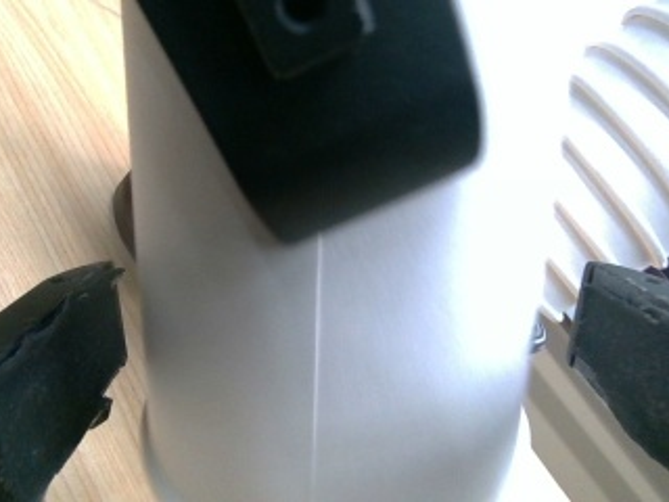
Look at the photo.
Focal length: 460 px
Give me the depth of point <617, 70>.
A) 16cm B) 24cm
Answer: A
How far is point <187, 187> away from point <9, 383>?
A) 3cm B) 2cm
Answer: A
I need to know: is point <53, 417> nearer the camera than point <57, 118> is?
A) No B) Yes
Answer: B
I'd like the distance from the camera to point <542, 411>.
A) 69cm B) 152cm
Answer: B
